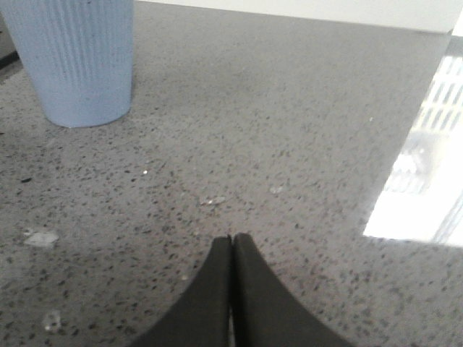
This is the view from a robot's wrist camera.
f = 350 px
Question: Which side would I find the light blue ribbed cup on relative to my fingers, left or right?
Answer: left

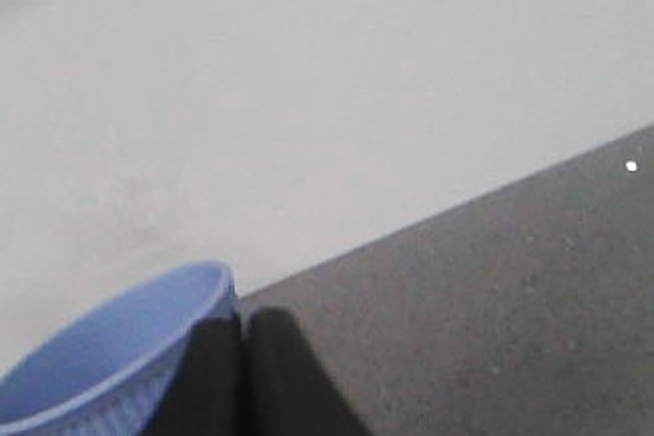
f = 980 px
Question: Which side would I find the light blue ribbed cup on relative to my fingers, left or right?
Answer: left

